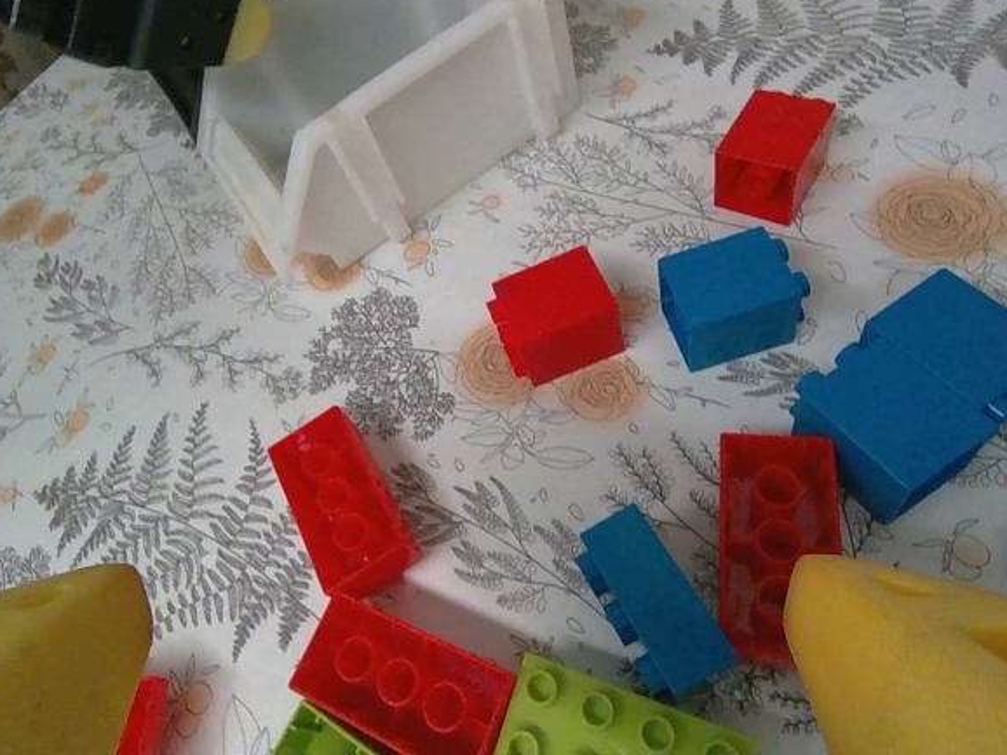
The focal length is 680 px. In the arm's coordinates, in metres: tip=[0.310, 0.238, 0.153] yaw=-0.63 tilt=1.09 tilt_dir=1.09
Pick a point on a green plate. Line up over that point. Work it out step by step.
Green plate: pixel (629, 729)
Spot straight below the gripper: (587, 709)
Gap right in the image ~ 0.011 m
Gap up in the image ~ -0.005 m
Image right, in the arm's axes = (cos(yaw), sin(yaw)) = (cos(-0.63), sin(-0.63)) = (0.808, -0.589)
Image up, in the arm's axes = (-sin(yaw), cos(yaw)) = (0.589, 0.808)
Move = gap right * image right + gap up * image up = 0.011 * (0.808, -0.589) + (-0.005) * (0.589, 0.808) = (0.006, -0.011) m
New position = tip + move = (0.310, 0.238) + (0.006, -0.011) = (0.316, 0.227) m
Length of the move = sqrt(0.006**2 + (-0.011)**2) = 0.013 m
Lined up before the move (within 0.02 m)? 0.013 < 0.02, so yes
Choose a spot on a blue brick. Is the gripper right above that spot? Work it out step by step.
Blue brick: pixel (655, 598)
Spot straight below the gripper: (587, 709)
Gap right in the image ~ 0.023 m
Gap up in the image ~ 0.025 m
Image right, in the arm's axes = (cos(yaw), sin(yaw)) = (cos(-0.63), sin(-0.63)) = (0.808, -0.589)
Image up, in the arm's axes = (-sin(yaw), cos(yaw)) = (0.589, 0.808)
Move = gap right * image right + gap up * image up = 0.023 * (0.808, -0.589) + 0.025 * (0.589, 0.808) = (0.033, 0.007) m
New position = tip + move = (0.310, 0.238) + (0.033, 0.007) = (0.343, 0.245) m
Length of the move = sqrt(0.033**2 + 0.007**2) = 0.034 m
Lined up (within 0.02 m)? 0.034 >= 0.02, so no
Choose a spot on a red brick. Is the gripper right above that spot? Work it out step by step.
Red brick: pixel (342, 494)
Spot straight below the gripper: (587, 709)
Gap right in the image ~ -0.078 m
Gap up in the image ~ 0.072 m
Image right, in the arm's axes = (cos(yaw), sin(yaw)) = (cos(-0.63), sin(-0.63)) = (0.808, -0.589)
Image up, in the arm's axes = (-sin(yaw), cos(yaw)) = (0.589, 0.808)
Move = gap right * image right + gap up * image up = -0.078 * (0.808, -0.589) + 0.072 * (0.589, 0.808) = (-0.021, 0.104) m
New position = tip + move = (0.310, 0.238) + (-0.021, 0.104) = (0.289, 0.342) m
Length of the move = sqrt((-0.021)**2 + 0.104**2) = 0.106 m
Lined up (within 0.02 m)? 0.106 >= 0.02, so no
